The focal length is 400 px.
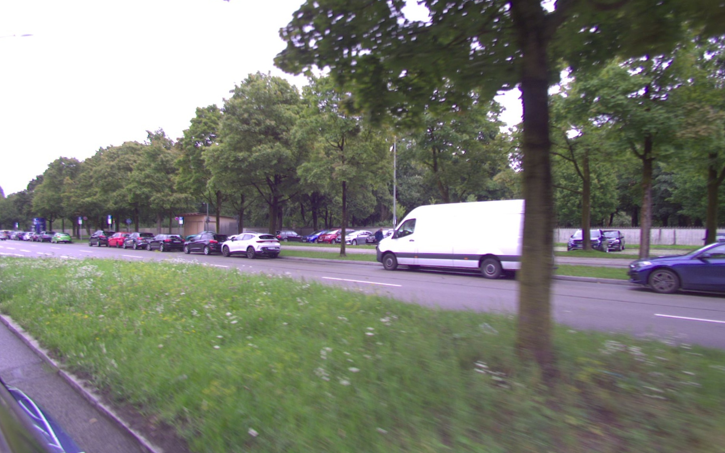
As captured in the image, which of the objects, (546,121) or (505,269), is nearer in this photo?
(546,121)

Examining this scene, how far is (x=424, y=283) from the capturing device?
12827mm

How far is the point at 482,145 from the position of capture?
58.4 feet

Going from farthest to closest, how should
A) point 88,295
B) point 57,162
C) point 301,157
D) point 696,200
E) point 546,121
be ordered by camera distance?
point 57,162 > point 696,200 > point 301,157 > point 88,295 > point 546,121

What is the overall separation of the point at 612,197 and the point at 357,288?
127 feet

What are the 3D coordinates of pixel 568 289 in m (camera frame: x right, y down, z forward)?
(5.91, 1.77, 11.46)

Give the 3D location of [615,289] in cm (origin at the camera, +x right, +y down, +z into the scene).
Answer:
(777, 187, 1226)

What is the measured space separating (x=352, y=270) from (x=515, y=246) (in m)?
7.62

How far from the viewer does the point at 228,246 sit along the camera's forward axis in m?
24.4

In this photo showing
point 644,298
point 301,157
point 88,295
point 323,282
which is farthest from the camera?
point 301,157

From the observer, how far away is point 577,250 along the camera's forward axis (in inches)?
896

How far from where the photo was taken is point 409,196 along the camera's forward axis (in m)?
65.9

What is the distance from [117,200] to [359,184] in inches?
1246

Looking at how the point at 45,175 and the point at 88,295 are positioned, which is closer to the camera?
the point at 88,295

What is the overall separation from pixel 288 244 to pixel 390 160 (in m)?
21.9

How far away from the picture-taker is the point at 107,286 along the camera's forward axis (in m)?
8.61

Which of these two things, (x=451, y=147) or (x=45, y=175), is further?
(x=45, y=175)

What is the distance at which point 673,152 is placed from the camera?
486 inches

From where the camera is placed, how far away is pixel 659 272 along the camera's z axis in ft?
35.4

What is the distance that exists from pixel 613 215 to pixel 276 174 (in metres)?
34.8

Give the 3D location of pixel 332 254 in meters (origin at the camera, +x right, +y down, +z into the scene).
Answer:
(-2.09, 1.91, 27.74)

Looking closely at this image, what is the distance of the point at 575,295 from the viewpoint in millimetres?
10410

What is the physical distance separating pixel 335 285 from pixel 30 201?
78.2 meters
